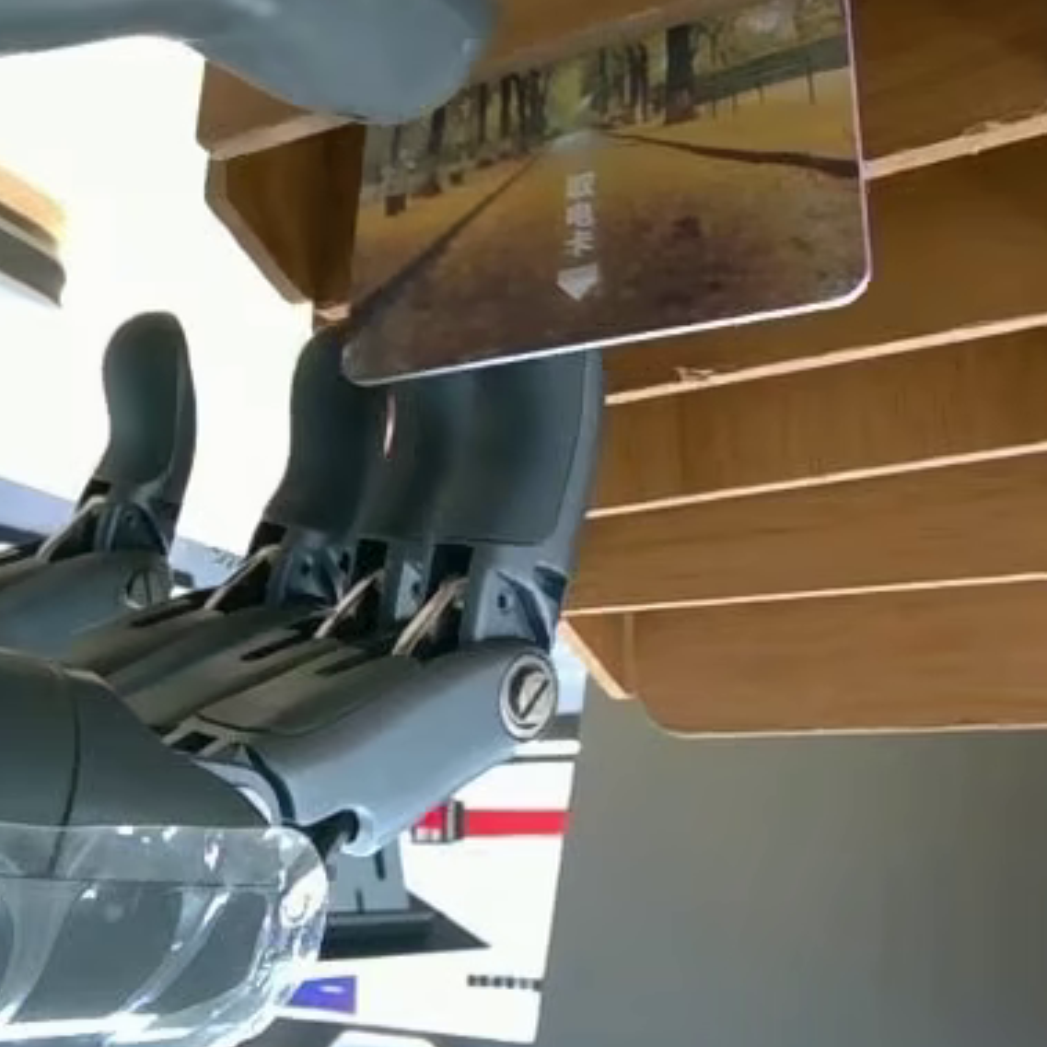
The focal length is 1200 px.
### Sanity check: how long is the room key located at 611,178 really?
57 millimetres.

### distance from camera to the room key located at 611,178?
126 millimetres.

